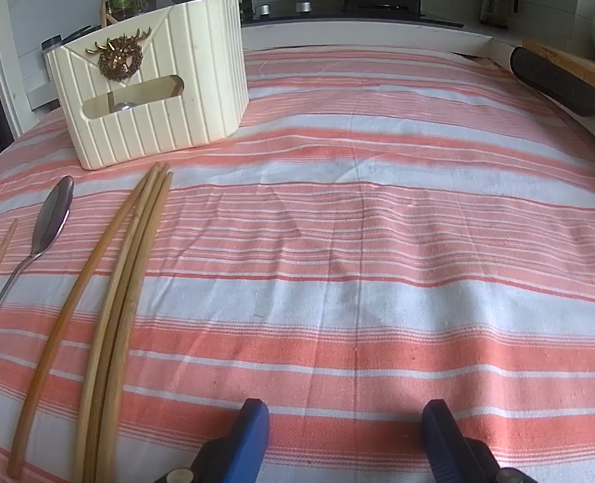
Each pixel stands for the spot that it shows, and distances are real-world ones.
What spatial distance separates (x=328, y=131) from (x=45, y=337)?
0.24 metres

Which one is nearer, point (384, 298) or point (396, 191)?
point (384, 298)

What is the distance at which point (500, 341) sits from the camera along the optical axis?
124mm

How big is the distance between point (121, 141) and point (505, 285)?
30.2 cm

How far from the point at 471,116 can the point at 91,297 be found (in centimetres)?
33.8

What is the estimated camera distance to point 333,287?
6.23 inches

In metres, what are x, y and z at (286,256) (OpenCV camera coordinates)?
(-0.005, 0.007, 0.177)

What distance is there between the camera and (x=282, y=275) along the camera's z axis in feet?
0.55

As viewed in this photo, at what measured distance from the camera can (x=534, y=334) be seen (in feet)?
0.41

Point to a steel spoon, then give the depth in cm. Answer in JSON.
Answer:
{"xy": [53, 214], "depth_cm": 21.6}

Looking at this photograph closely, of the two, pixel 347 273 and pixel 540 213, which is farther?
pixel 540 213

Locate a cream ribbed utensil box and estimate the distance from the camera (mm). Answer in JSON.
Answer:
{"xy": [153, 78], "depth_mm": 251}

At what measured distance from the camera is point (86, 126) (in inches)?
10.59

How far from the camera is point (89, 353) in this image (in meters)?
0.14

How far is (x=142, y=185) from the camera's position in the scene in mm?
246

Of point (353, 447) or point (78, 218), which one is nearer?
point (353, 447)

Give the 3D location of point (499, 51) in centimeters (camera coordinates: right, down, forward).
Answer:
(33.1, -35.5, 50.6)

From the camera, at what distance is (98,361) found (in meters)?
0.14

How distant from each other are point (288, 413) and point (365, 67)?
466 millimetres
